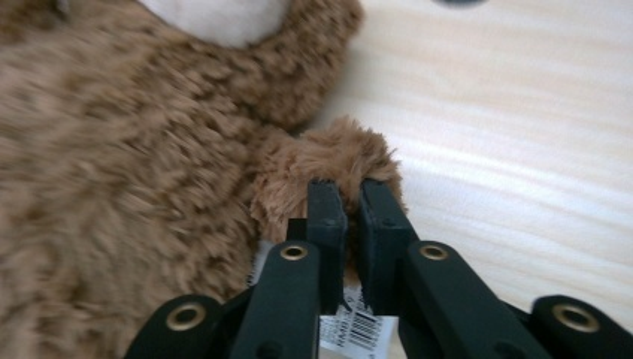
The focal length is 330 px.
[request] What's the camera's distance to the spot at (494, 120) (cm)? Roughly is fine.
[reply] Maybe 19 centimetres.
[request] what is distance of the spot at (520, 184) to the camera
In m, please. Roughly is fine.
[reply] 0.17 metres from the camera.
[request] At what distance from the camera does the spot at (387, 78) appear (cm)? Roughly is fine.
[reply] That's 21 centimetres.
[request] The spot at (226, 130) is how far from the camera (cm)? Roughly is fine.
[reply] Around 14 centimetres.
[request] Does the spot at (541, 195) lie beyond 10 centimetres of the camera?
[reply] yep
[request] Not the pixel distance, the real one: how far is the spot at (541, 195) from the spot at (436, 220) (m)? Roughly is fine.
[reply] 0.05 metres
